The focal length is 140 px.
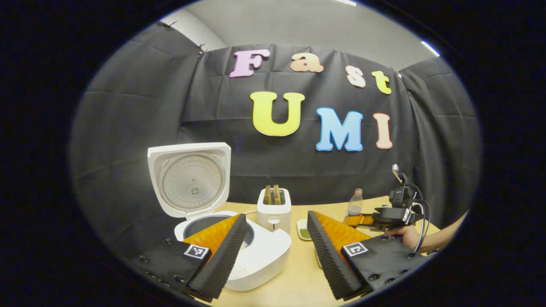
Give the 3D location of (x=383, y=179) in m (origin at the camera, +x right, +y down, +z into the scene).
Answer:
(0.946, 0.251, 0.884)

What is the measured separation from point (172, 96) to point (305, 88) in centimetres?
96.4

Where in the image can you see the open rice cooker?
[256,257]

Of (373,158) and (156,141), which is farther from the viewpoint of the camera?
(373,158)

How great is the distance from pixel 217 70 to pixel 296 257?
1.42 m

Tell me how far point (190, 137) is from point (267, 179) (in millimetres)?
673

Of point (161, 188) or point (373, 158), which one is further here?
point (373, 158)

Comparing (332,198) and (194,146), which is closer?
(194,146)

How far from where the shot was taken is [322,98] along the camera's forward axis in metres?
0.87

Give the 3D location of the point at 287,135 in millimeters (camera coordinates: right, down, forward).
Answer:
(94, -135, 898)

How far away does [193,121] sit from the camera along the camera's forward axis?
880 millimetres

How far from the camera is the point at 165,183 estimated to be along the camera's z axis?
283 mm

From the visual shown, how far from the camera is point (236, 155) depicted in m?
0.91

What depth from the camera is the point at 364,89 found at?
83.7 cm

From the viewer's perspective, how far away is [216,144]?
405 millimetres

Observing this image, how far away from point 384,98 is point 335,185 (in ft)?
3.23

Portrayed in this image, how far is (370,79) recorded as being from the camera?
0.82 metres

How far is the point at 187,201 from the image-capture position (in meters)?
0.35
